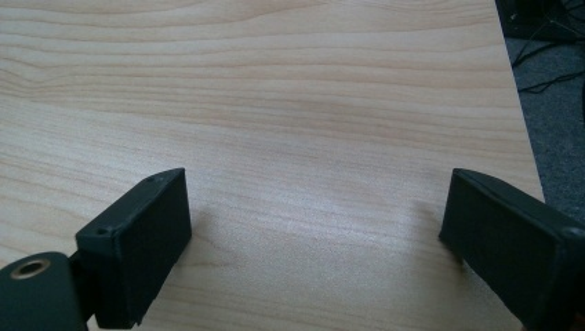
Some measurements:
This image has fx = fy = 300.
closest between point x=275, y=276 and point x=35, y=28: Point x=275, y=276
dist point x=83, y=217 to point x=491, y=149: 0.156 m
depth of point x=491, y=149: 0.118 m
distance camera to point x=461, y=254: 0.088 m
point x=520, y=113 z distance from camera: 0.126 m
